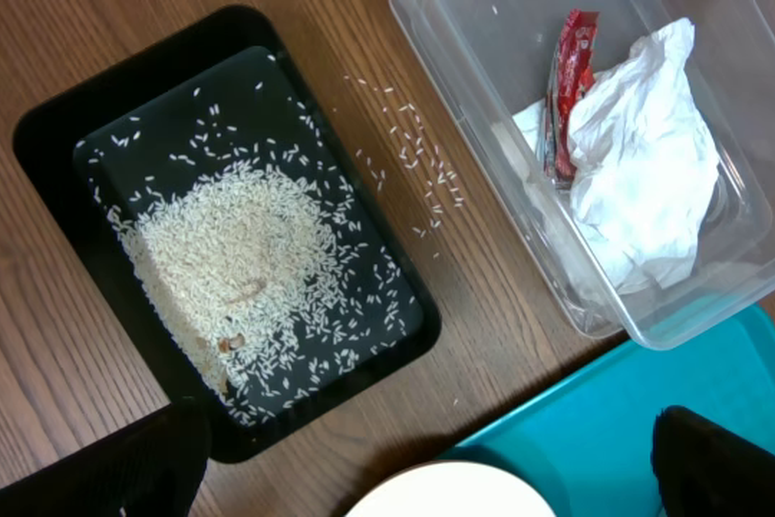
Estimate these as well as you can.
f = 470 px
Would the hand remain short of the black tray at (92, 109) following a 0.1 m forward move along its axis? yes
Please say if the black tray at (92, 109) is on the left or right of the tool. It's left for the black tray at (92, 109).
